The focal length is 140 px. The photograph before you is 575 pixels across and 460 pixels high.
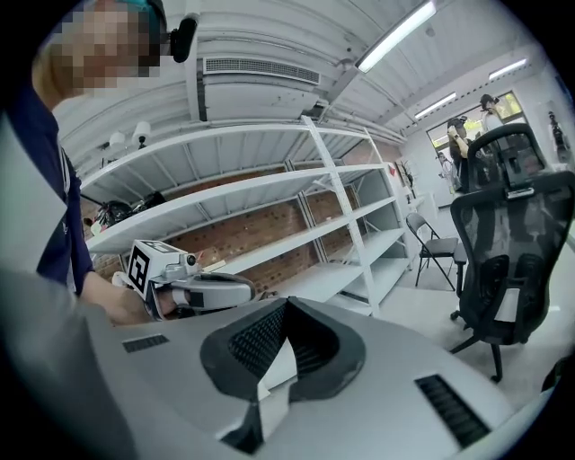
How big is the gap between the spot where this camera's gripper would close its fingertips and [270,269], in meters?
1.326

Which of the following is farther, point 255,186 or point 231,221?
point 231,221

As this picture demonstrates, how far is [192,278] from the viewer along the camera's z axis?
167 mm

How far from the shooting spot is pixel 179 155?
0.732m

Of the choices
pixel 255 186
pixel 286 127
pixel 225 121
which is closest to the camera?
pixel 255 186

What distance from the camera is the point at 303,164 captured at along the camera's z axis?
1.675 m

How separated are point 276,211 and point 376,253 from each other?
110.6cm

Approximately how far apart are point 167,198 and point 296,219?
138.7 centimetres

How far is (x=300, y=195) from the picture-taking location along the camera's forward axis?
1.537 m

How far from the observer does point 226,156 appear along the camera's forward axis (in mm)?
1005

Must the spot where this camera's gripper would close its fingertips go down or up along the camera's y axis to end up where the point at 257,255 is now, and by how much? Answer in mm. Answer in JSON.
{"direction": "down", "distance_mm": 78}

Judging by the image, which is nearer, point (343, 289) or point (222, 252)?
point (222, 252)

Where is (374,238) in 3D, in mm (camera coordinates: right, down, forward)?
(1089, 96, 1560)

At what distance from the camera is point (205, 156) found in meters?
0.885

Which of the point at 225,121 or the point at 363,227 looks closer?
the point at 225,121

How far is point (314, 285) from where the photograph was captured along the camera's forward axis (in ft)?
3.413

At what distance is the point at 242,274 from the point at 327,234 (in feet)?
3.684

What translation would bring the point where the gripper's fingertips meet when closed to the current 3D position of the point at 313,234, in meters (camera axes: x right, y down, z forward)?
(0.164, -0.034, 0.748)

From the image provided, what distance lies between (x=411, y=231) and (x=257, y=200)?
1528 millimetres

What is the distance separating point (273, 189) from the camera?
104.5 cm

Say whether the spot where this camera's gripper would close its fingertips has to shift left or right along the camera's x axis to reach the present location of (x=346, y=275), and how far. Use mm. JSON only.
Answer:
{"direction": "right", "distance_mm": 463}

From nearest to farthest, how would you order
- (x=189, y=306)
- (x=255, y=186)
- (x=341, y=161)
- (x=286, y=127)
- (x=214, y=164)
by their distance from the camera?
(x=189, y=306) < (x=255, y=186) < (x=286, y=127) < (x=214, y=164) < (x=341, y=161)

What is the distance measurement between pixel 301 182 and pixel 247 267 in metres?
0.834

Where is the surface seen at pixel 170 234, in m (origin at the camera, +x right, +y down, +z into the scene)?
(-1.040, 0.027, 0.976)

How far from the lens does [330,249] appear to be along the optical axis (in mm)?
1708

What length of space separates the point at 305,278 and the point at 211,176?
1.340m

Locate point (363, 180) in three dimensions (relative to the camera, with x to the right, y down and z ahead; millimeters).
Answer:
(1089, -740, 1764)
